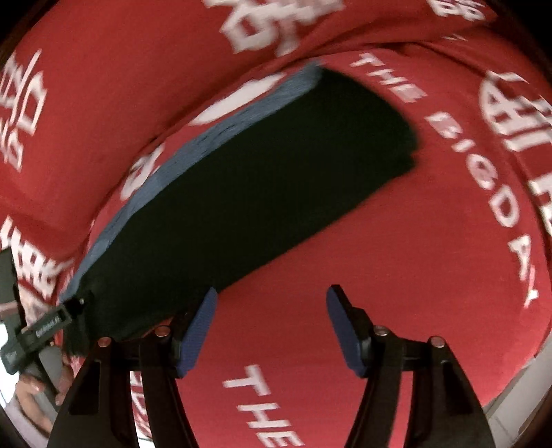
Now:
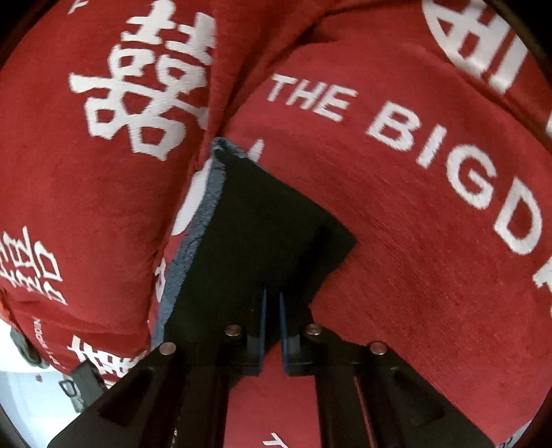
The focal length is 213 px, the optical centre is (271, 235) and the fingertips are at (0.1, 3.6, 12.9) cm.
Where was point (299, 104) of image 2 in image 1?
[377, 79]
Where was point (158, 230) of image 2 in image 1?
[175, 113]
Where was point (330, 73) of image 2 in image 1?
[408, 76]
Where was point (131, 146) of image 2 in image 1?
[222, 23]
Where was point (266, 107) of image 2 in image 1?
[348, 67]
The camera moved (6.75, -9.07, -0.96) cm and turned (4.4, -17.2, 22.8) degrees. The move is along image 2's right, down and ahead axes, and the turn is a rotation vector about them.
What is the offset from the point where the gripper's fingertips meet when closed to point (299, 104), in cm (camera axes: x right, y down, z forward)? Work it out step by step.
Same point in image 1: (377, 79)
Lens distortion: too large to triangulate
Depth by eye ≈ 15.9 cm
Right of the camera ≈ 2.4 cm
Down from the camera ≈ -11.4 cm
Offset = (right, down, depth) − fingertips = (2.4, -11.4, 15.9) − (0.1, 3.6, 12.9) = (2.3, -15.0, 3.0) cm
Would closing now pinch that exact spot? no
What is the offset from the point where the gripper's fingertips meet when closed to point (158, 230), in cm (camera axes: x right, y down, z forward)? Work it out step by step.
Same point in image 1: (175, 113)
Lens distortion: too large to triangulate
Depth by eye ≈ 29.3 cm
Right of the camera ≈ -17.3 cm
Down from the camera ≈ -0.8 cm
Offset = (right, down, depth) − fingertips = (-17.3, -0.8, 29.3) − (0.1, 3.6, 12.9) = (-17.4, -4.4, 16.4) cm
Would closing now pinch that exact spot? no
